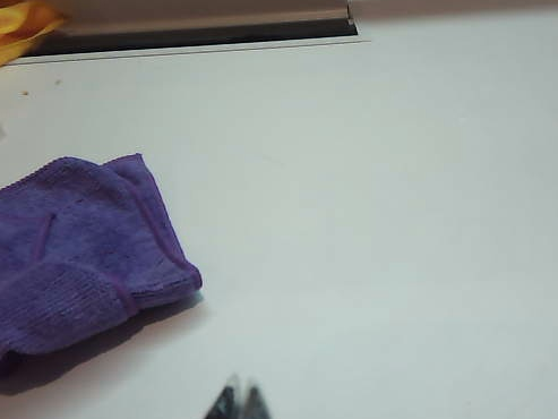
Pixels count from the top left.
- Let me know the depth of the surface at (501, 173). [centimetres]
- It's roughly 32.9 centimetres from the lens.
